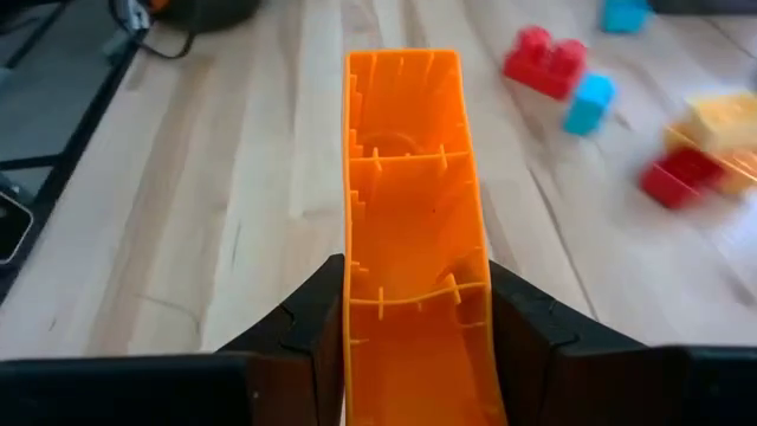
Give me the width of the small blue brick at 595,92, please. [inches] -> 0.9 in.
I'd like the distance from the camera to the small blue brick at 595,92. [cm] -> 27.6 cm.
